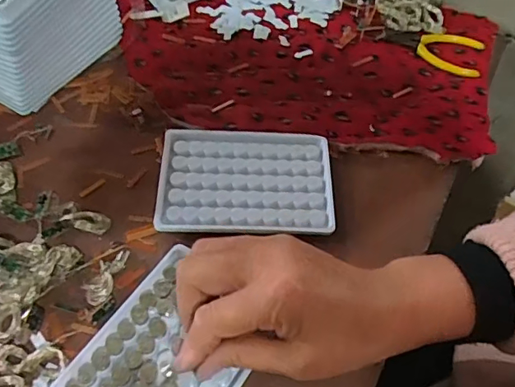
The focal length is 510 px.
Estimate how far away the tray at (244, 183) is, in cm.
39.2
